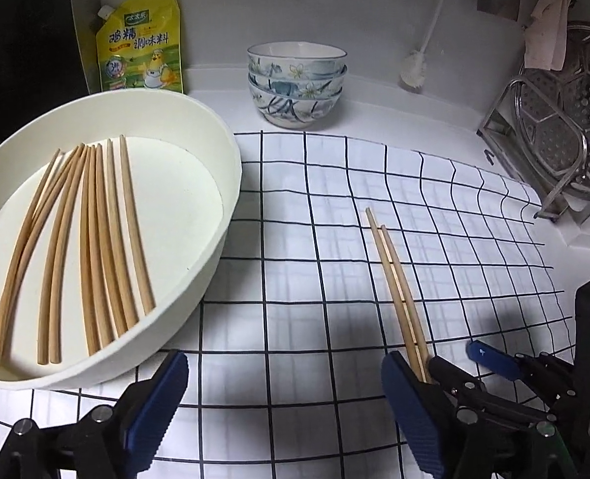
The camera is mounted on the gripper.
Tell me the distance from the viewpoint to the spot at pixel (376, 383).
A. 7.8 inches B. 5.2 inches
A
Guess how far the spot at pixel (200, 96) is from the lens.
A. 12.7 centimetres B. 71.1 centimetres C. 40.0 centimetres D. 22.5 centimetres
C
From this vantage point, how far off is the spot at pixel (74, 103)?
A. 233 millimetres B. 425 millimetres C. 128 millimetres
A
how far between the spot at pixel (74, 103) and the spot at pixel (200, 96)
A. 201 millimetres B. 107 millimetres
A
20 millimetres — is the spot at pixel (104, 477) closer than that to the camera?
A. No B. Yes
A
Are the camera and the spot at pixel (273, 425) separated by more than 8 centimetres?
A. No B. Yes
B
